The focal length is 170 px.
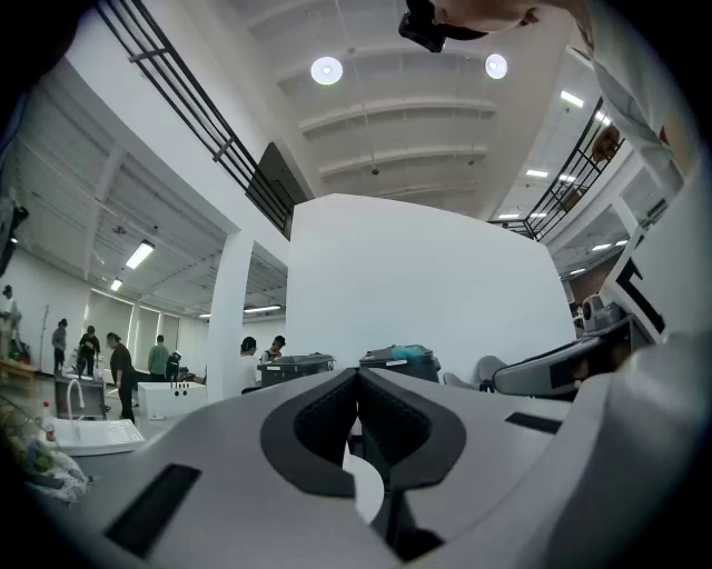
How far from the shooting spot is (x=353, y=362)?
1855 millimetres

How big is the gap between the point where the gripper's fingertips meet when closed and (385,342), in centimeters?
188.7

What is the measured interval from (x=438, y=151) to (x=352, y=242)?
15.793ft

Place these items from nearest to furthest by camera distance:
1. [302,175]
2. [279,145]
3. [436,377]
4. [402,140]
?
[436,377] → [279,145] → [302,175] → [402,140]

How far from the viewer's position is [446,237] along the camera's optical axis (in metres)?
2.155

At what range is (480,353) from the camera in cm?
160.3

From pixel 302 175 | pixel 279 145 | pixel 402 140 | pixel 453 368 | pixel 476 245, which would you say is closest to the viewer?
pixel 453 368

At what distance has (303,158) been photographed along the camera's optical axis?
11.946ft

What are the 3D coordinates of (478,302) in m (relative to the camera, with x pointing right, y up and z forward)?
(1.534, -0.195, 1.790)

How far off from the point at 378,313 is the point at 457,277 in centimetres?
112.1

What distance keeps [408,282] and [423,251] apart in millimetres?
503

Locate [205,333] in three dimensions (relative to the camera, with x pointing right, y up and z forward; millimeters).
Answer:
(-5203, -1644, 4619)

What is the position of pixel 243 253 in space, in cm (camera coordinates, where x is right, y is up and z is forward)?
(-117.6, 35.1, 157.3)

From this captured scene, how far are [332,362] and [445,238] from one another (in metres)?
2.154

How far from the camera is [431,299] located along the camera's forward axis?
1.927 m

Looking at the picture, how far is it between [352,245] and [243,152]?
6.954 feet

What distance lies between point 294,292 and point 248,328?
4103 millimetres

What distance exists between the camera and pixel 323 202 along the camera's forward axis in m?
2.829

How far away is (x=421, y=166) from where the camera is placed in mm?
4799

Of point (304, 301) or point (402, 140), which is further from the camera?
point (402, 140)

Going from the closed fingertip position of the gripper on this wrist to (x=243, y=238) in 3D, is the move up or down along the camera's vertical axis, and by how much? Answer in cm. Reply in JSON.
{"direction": "up", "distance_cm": 58.2}

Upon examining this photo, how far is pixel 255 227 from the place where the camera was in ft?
5.891

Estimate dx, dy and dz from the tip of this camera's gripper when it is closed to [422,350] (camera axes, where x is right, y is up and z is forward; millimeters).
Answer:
(438, -366, 912)

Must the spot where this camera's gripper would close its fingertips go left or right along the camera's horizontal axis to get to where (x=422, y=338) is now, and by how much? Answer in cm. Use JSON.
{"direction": "right", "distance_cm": 76.9}

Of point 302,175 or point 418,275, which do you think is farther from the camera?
point 302,175

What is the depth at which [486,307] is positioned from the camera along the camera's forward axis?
1752 mm
